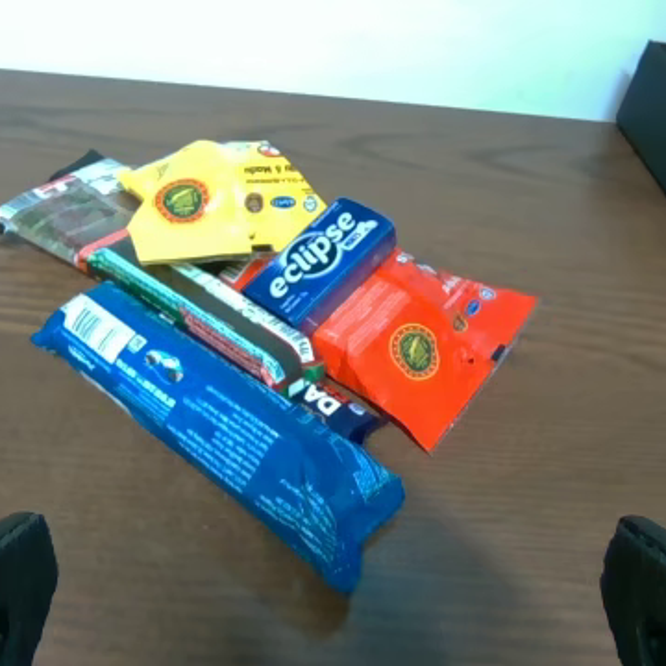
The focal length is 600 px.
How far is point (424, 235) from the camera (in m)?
0.417
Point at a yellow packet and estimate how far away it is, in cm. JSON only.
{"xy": [213, 200], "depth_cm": 30.9}
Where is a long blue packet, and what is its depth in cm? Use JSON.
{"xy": [219, 435], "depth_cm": 23.7}
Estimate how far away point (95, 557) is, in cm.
23.2
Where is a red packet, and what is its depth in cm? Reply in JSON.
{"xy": [413, 343], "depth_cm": 29.4}
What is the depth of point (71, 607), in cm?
21.8
